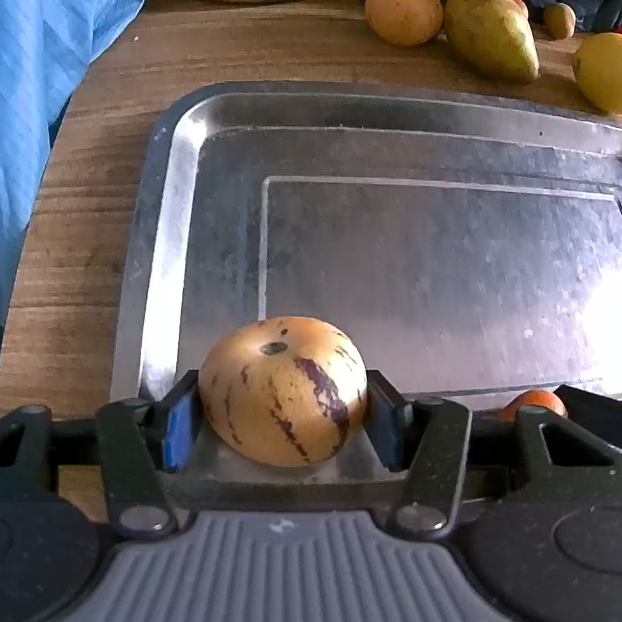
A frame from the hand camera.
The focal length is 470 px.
Counting pixel rows from the top of the image, which of the pale yellow melon or the lemon has the higher row index?

the pale yellow melon

Quick one: tapping the orange-yellow round fruit located at (403, 11) to move it nearer the lemon. left or right side, as seen in the image?

left

Suppose the image were accidentally flipped horizontally. Would the green-yellow mango then show up to the right or left of the pale yellow melon?

left

If the lens is focused on the pale yellow melon, should I tell the photographer to turn the focus nearer or farther to sharpen the orange-yellow round fruit located at (403, 11)?

farther

If the image were mirrored left-to-right, which side would the pale yellow melon be on relative to the lemon, left or right?

right

In top-left-origin pixel coordinates, would checking whether the y of the green-yellow mango exceeds the y of the pale yellow melon return true?

no

